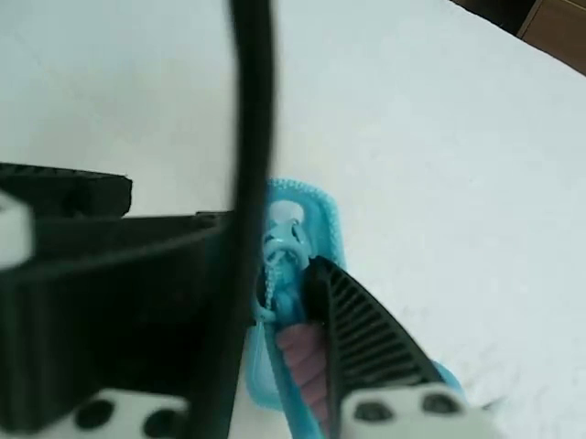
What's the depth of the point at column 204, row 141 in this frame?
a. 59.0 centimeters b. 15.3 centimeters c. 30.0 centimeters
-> c. 30.0 centimeters
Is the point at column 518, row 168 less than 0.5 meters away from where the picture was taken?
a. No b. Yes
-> b. Yes
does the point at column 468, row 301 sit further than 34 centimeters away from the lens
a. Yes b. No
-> b. No
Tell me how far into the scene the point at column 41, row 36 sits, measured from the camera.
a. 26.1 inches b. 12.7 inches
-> b. 12.7 inches
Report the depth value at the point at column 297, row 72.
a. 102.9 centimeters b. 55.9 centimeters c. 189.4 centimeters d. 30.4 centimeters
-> d. 30.4 centimeters
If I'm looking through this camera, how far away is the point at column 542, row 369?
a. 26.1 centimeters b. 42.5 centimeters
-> a. 26.1 centimeters
